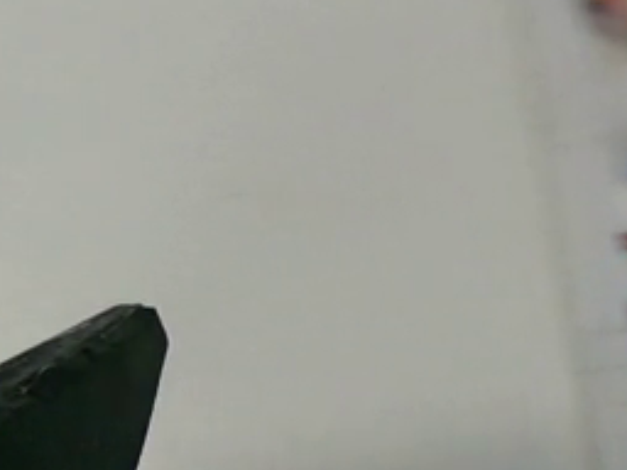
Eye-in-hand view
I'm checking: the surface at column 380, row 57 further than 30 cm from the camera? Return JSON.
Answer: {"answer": true}
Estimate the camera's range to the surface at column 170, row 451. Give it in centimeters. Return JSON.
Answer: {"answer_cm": 40.8}
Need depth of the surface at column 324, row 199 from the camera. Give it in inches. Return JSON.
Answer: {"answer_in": 17.6}
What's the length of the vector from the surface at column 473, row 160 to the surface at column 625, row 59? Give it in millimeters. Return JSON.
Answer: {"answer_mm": 89}
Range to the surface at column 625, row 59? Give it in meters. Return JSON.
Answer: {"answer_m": 0.452}
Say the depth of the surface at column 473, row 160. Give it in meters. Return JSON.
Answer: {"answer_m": 0.466}
